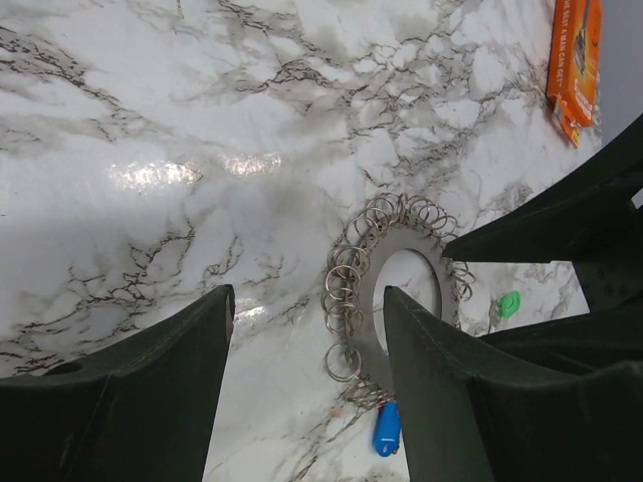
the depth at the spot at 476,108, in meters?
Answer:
Depth: 0.371 meters.
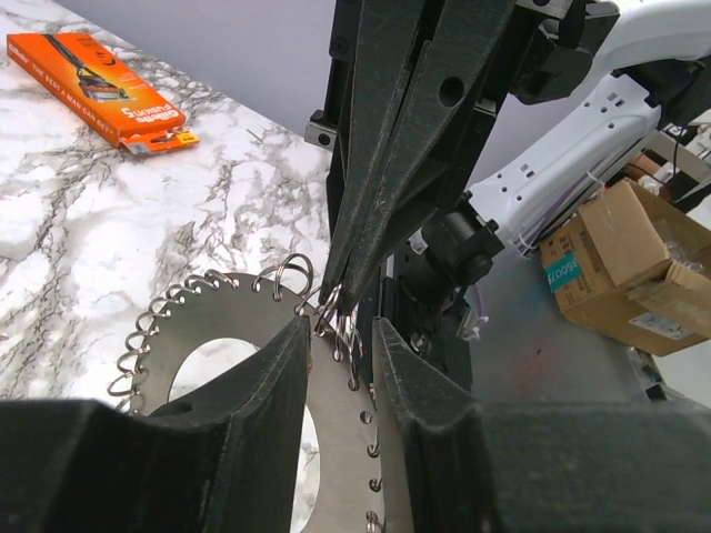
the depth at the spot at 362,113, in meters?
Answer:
Depth: 0.145 meters.
